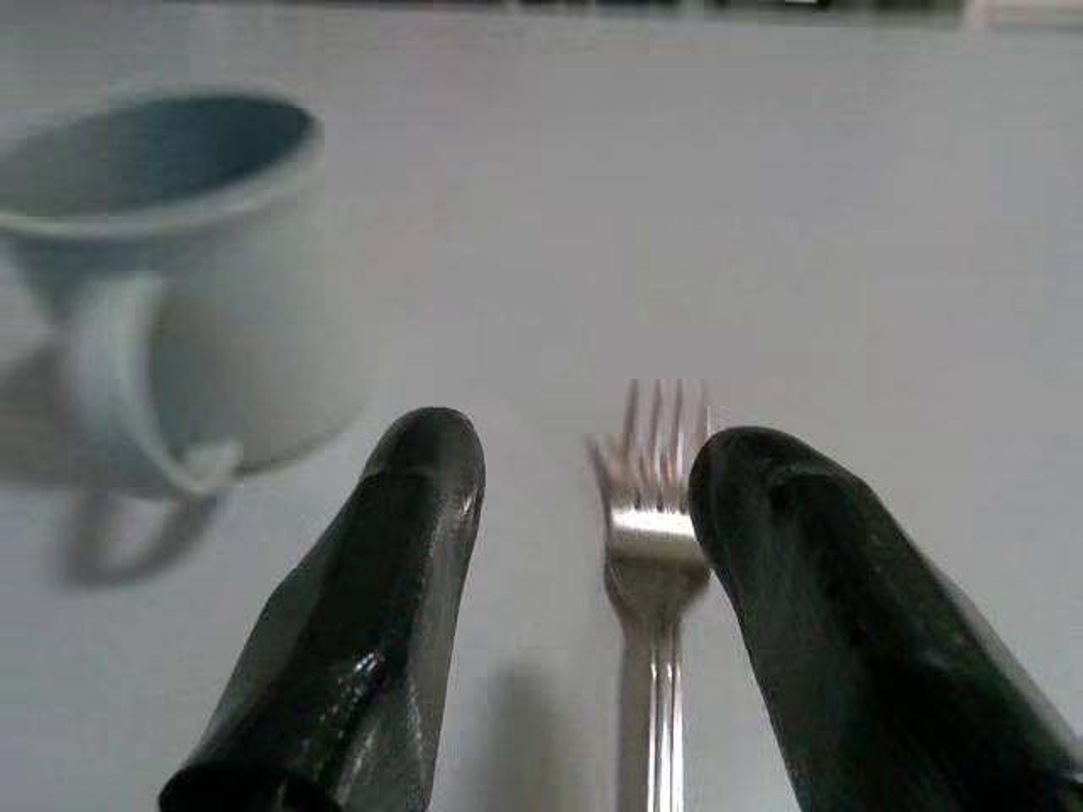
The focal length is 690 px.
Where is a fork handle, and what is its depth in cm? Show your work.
Position in the image: (652, 740)
Edge pixels: (621, 715), (681, 715)
Size in pixels = 681 − 621 = 60 px
Physical size ≈ 1.2 cm
Depth = focal length × physical size ÷ size in pixels = 690 × 1.2 ÷ 60 = 13.8 cm
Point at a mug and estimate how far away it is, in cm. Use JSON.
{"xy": [159, 220], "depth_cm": 13.7}
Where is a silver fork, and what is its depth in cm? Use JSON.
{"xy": [655, 565], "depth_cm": 16.3}
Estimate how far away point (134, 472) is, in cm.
14.6
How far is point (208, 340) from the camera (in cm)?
15.2
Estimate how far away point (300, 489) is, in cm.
17.9
